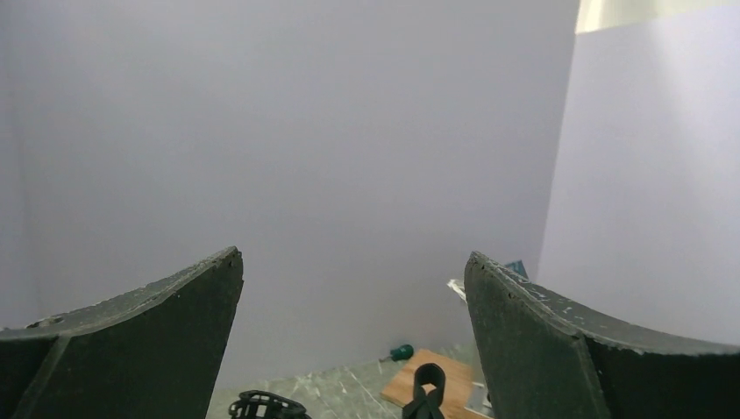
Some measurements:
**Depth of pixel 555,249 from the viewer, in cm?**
108.0

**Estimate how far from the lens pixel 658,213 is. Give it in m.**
0.824

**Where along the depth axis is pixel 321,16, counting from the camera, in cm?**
76.5

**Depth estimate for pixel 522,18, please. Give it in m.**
0.953

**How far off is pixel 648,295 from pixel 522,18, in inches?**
28.6

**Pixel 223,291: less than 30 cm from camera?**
Yes.

